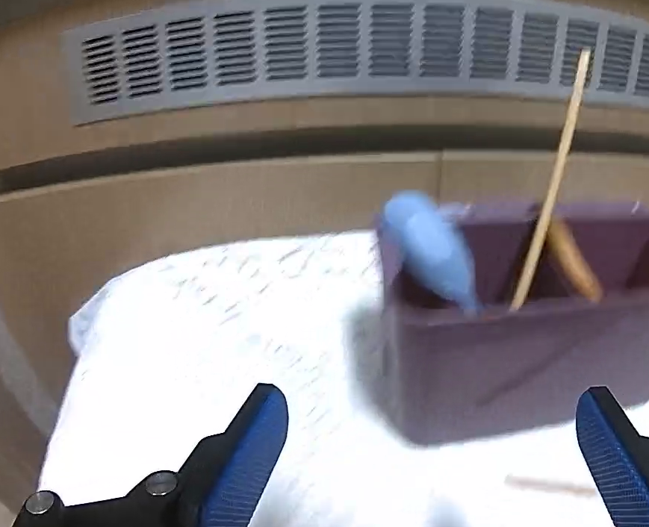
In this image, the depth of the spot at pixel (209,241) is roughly 40 centimetres.
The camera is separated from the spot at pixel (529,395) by 22 centimetres.
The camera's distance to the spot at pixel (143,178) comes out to 37 centimetres.
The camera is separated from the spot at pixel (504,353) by 20 centimetres.
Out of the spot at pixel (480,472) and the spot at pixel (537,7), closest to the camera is the spot at pixel (480,472).
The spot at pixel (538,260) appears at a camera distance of 24 centimetres.
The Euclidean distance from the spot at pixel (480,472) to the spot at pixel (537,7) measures 32 centimetres.
